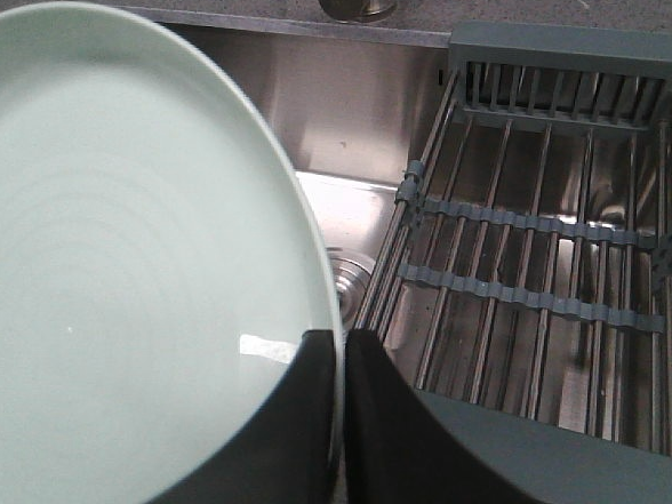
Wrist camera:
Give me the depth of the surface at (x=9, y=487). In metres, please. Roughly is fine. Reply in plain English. In camera coordinates, the surface at (x=9, y=487) has a depth of 0.17 metres.
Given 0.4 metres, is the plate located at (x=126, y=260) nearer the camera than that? Yes.
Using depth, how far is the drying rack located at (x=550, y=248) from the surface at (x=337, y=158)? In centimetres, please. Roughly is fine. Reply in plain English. Taking depth into account, the drying rack located at (x=550, y=248) and the surface at (x=337, y=158) are 26 centimetres apart.
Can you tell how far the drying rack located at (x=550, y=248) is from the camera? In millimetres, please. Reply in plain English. The drying rack located at (x=550, y=248) is at a depth of 458 millimetres.
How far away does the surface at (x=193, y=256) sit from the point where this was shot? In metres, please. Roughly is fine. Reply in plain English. The range from the camera to the surface at (x=193, y=256) is 0.16 metres.
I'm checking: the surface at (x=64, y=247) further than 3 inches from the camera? Yes.
